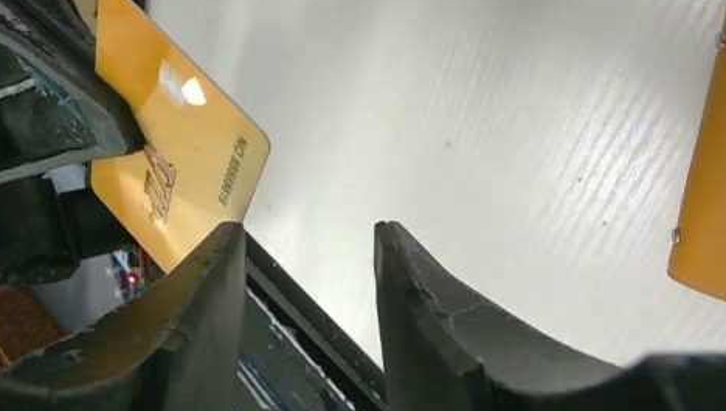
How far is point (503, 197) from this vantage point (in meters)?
0.32

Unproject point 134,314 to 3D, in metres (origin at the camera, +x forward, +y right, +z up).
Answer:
(0.092, -0.032, -0.015)

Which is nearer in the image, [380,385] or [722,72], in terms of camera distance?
[722,72]

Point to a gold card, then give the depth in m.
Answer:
(180, 132), 0.149 m

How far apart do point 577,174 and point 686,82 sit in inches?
2.26

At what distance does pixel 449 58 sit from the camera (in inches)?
12.81

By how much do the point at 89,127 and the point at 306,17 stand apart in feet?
0.82

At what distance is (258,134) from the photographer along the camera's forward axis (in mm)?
131

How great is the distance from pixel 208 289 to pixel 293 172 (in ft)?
1.09

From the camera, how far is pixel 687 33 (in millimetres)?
247

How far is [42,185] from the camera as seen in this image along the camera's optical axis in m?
0.53

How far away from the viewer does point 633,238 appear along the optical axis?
11.03 inches

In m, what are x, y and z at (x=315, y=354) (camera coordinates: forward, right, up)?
(0.456, -0.033, -0.099)

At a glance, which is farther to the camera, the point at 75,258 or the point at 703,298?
the point at 75,258

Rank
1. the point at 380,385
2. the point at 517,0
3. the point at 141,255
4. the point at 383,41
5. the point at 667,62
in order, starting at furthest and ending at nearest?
the point at 141,255 > the point at 380,385 > the point at 383,41 > the point at 517,0 > the point at 667,62

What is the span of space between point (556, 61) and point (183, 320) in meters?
0.24

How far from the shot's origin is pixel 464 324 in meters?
0.09

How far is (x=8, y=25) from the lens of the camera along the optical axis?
0.542ft
